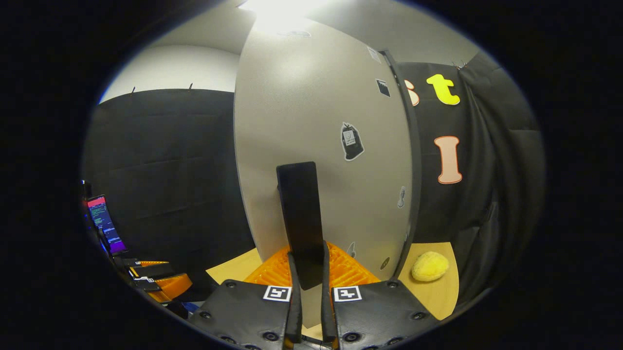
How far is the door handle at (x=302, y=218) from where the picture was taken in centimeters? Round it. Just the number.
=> 11
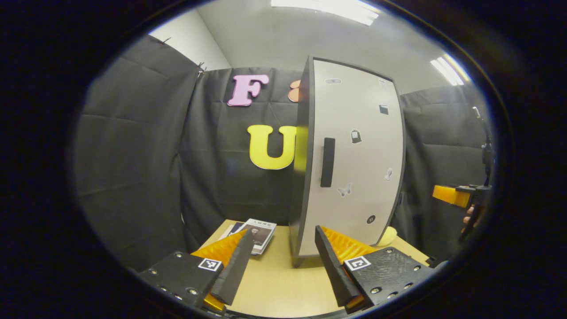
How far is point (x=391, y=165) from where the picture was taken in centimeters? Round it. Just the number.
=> 41
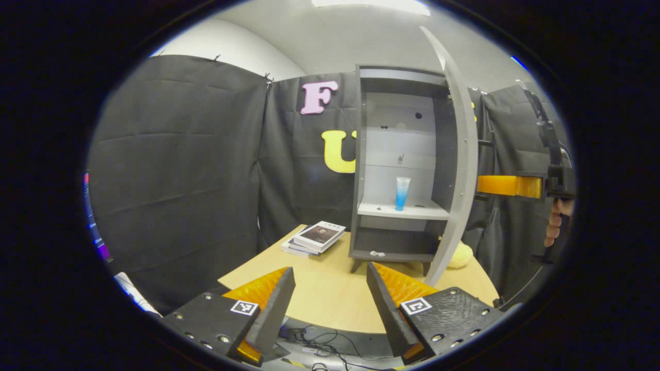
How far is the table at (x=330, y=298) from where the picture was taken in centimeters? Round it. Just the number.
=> 51
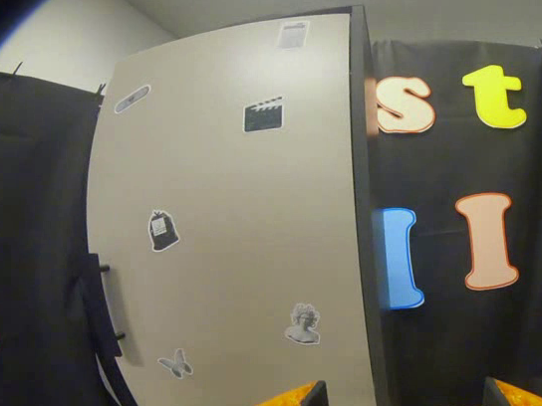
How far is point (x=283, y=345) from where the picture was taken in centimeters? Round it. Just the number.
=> 32
